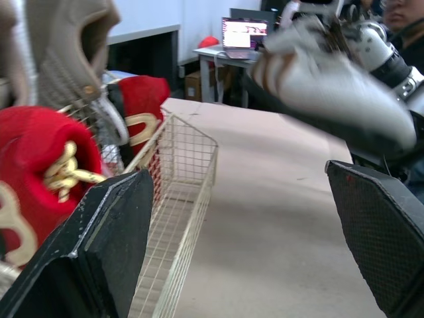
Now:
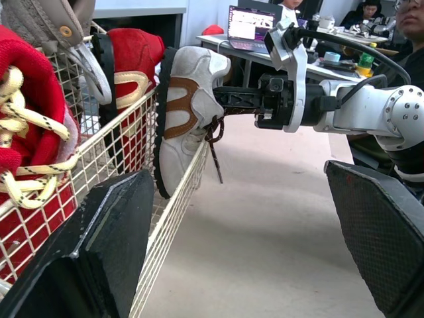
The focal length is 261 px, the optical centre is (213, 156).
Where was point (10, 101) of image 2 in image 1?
[66, 166]
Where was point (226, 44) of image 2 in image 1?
[223, 54]
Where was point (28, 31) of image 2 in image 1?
[60, 94]
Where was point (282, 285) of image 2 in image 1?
[292, 285]
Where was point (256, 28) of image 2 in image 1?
[251, 36]
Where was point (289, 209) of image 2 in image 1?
[294, 215]
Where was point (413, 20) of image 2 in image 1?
[399, 18]
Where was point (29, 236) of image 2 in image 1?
hidden
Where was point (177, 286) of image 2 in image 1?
[200, 294]
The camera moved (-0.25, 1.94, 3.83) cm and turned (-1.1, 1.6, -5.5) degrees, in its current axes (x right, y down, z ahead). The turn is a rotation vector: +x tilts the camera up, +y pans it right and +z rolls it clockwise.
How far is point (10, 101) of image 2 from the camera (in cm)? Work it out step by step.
Same point in image 1: (66, 166)
Lens distortion: small
Without the rotation = (66, 166) rotated by (1.1, -1.6, 5.5) degrees = (56, 146)
Disparity in x = 56 − 10 = 46 px
Pixels from centre = 56 − 213 = -157 px
Depth = (focal length × move right − pixels from centre × move ahead) ÷ disparity = (261 × (-0.25) − (-157) × 3.83) ÷ 46 = (-65.25 − (-601.31)) ÷ 46 = 536.06 ÷ 46 = 11.7 cm
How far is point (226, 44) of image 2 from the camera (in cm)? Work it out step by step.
Same point in image 1: (223, 54)
Lens distortion: small
Without the rotation = (223, 54) rotated by (1.1, -1.6, 5.5) degrees = (226, 49)
Disparity in y = 49 − 44 = 5 px, too small to triangulate
Estimated depth ≈ 143.4 cm
